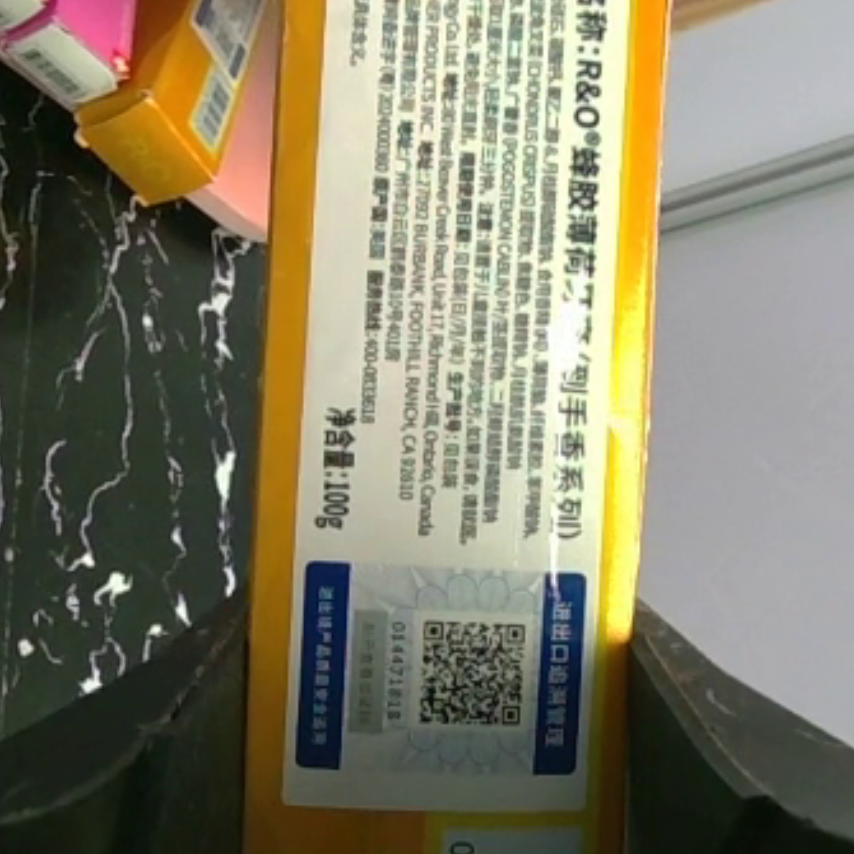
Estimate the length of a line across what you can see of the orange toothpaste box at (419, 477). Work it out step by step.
True span: about 4.4 cm
Edge pixels: (261, 469), (640, 489)
Span in the image = sqrt((640 - 261)^2 + (489 - 469)^2) = 380 px
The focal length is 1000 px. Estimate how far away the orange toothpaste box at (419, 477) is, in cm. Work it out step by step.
Distance = focal length * true span / span in the image = 1000 * 4.4 / 380 = 11.6 cm
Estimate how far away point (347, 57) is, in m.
0.115
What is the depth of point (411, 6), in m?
0.114
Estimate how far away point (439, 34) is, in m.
0.115
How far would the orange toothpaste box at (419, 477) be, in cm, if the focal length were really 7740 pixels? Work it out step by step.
Distance = focal length * true span / span in the image = 7740 * 4.4 / 380 = 89.6 cm
